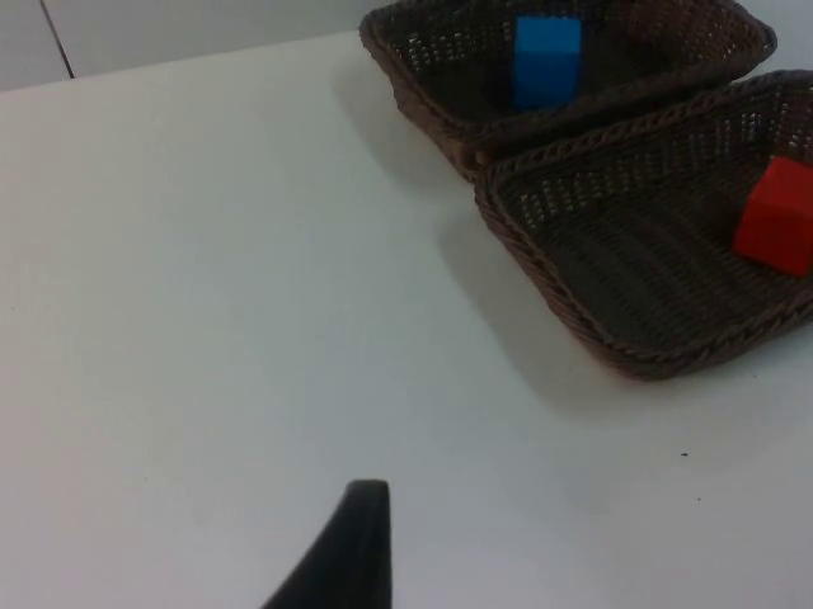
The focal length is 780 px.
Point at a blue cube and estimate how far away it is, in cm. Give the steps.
Position in the image: (546, 60)
Opposite edges: (513, 62), (579, 65)
Size in pixels = √((579 - 513)² + (65 - 62)²) = 66 px
Physical size ≈ 5.0 cm
Depth = focal length × physical size / size in pixels = 780 × 5.0 / 66 = 59.1 cm
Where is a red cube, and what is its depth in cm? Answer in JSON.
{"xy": [775, 216], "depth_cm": 49.2}
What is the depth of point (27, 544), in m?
0.415
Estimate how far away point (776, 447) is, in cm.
44.8
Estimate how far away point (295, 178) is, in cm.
60.9
